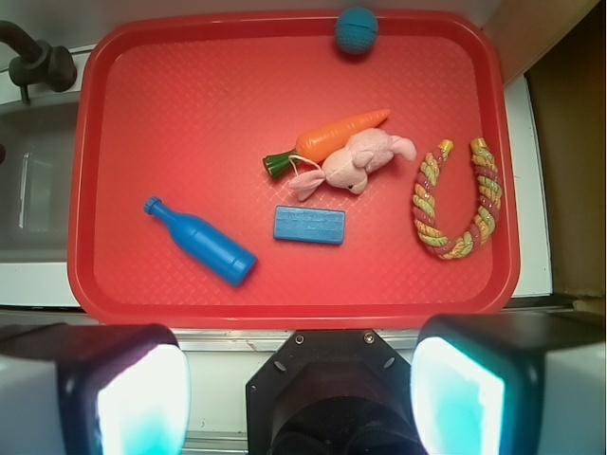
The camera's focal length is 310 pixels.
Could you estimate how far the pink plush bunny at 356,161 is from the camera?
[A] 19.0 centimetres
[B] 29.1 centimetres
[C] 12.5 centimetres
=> B
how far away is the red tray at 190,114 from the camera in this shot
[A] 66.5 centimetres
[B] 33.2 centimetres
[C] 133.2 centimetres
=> B
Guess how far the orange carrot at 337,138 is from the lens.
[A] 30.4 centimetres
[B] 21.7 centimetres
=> A
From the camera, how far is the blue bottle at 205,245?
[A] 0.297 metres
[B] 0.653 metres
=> A
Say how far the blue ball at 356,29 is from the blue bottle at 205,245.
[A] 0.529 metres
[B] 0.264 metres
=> B
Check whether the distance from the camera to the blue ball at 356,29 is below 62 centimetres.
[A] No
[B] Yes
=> B
